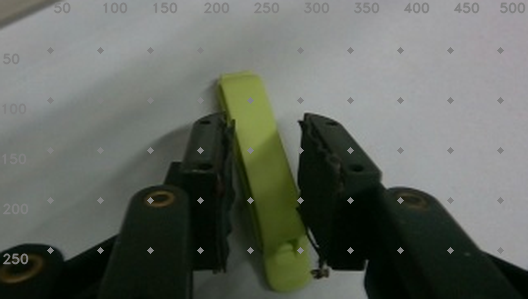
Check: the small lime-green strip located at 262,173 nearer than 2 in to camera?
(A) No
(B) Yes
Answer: A
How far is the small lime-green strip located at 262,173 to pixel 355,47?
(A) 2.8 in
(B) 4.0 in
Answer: A
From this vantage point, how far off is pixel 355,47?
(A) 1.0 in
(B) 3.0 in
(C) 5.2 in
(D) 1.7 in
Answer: C
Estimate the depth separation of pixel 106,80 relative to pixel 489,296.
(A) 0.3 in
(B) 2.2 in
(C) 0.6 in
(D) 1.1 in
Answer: B
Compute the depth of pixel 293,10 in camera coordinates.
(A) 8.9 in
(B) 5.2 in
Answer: B
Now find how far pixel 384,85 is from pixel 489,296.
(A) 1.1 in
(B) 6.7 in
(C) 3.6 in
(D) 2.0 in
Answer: C
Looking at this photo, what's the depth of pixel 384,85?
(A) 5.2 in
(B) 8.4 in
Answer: A
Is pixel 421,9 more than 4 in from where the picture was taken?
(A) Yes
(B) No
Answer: A
